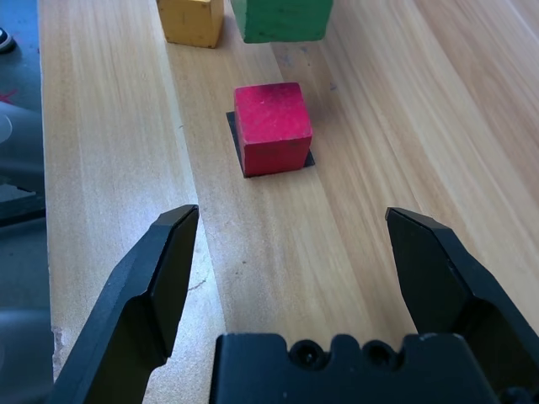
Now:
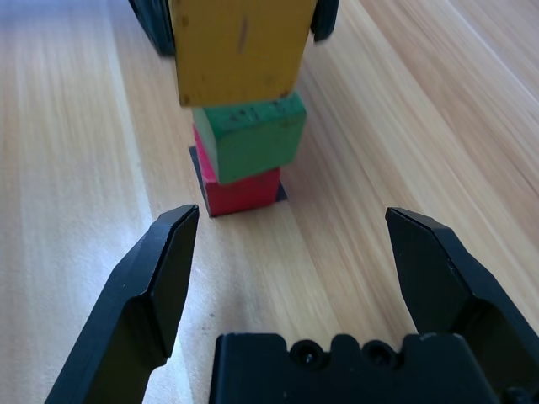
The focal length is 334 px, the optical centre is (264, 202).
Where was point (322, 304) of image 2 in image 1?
[342, 259]
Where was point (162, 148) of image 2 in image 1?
[201, 113]
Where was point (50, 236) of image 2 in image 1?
[105, 186]
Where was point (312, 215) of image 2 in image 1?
[337, 180]
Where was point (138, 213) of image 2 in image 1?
[180, 171]
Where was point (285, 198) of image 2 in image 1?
[313, 163]
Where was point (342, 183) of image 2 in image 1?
[367, 152]
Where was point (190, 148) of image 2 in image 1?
[228, 114]
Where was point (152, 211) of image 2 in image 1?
[192, 170]
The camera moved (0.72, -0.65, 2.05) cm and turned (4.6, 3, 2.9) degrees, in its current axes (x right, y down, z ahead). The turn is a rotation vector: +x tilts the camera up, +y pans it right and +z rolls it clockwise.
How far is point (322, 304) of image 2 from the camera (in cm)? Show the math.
Same point in image 1: (342, 259)
Lens distortion: small
Without the rotation = (342, 259) rotated by (-4.6, -3, -2.9) degrees = (328, 283)
Disparity in y = 283 - 304 = -21 px
Pixels from centre = 283 - 202 = 81 px
Depth = (focal length · move down - pixels from centre · move ahead) / disparity = (334 · (-0.65) - 81 · 2.05) / (-21) = (-217.1 - 166.05) / (-21) = -383.15 / (-21) = 18.2 cm
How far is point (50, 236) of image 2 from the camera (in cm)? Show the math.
Same point in image 1: (105, 186)
Lens distortion: small
Without the rotation = (105, 186) rotated by (-4.6, -3, -2.9) degrees = (83, 221)
Disparity in x = 83 - 50 = 33 px
Pixels from centre = 83 - 264 = -181 px
Depth = (focal length · move right - pixels from centre · move ahead) / disparity = (334 · 0.72 - (-181) · 2.05) / 33 = (240.48 - (-371.05)) / 33 = 611.53 / 33 = 18.5 cm
